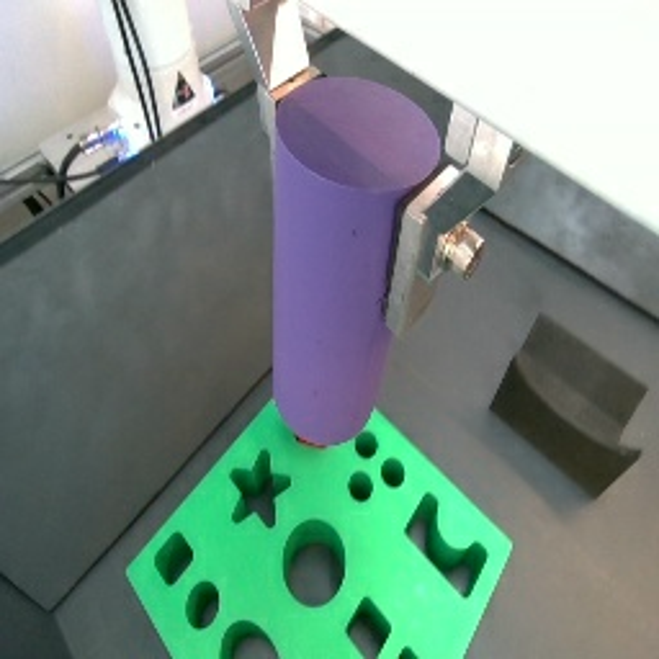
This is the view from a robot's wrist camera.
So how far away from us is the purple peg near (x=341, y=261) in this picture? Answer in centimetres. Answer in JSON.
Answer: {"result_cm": 13.7}
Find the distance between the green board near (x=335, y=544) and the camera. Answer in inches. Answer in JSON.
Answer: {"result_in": 14.3}
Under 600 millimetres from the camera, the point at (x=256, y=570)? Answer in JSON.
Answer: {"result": true}
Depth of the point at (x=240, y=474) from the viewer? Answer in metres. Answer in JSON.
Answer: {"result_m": 0.378}
